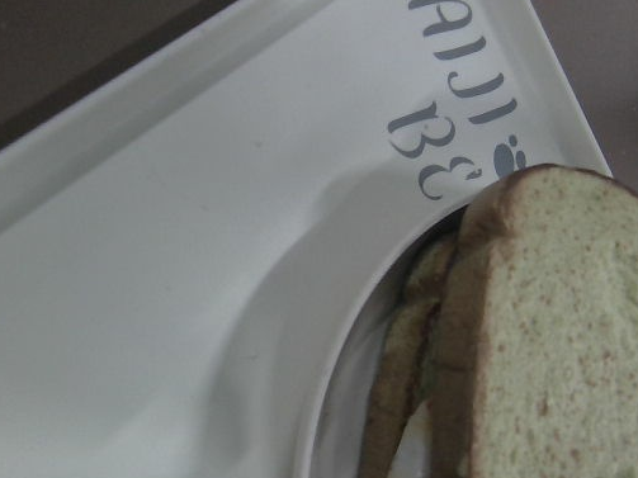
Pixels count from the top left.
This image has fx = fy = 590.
Which is closer to the camera if you compare the spot at pixel (19, 457) and the spot at pixel (204, 444)?
The spot at pixel (19, 457)
Which is closer to the camera if you compare the spot at pixel (213, 269) and the spot at pixel (38, 249)?
The spot at pixel (38, 249)
Which is closer to the camera if you compare the spot at pixel (278, 258) and the spot at pixel (477, 408)?
The spot at pixel (477, 408)
Depth estimate for the spot at pixel (195, 355), please. Use millimeters. No need to be exact.
173 millimetres
In the actual world, the spot at pixel (278, 258) is how far from the spot at pixel (477, 408)? Use millimeters. No need to be exact.
74 millimetres
need distance the spot at pixel (204, 444) to the spot at pixel (19, 457)
Use millimeters. No need to be exact.
51 millimetres
Distance of the spot at pixel (213, 269) relative to the spot at pixel (38, 249)? Use millimeters. No need to be exact.
49 millimetres
